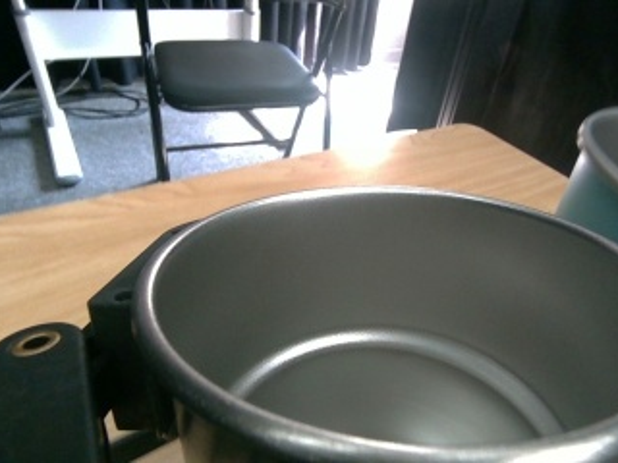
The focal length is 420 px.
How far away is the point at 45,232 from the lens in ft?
0.949

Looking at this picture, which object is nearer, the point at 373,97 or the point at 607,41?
the point at 607,41

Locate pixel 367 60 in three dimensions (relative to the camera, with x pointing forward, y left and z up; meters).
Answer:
(2.301, -0.331, 0.951)

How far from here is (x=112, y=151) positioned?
1.485 m

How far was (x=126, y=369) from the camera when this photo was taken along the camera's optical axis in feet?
0.230

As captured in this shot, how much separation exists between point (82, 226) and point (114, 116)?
1.555 meters

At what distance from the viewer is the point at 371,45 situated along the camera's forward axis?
226.0cm

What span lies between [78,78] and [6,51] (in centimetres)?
22.6

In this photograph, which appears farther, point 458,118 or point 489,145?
point 458,118

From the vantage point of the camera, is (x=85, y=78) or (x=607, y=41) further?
(x=85, y=78)

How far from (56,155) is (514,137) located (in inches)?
58.44

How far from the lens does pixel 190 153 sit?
145.9cm

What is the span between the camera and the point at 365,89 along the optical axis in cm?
213.4

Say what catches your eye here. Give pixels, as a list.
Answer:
- grey metal cup (414,290)

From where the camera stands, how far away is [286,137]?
1624 mm

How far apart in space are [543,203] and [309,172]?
0.724 feet

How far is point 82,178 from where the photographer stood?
52.88 inches

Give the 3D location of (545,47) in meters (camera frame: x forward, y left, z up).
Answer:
(1.202, -0.713, 0.556)
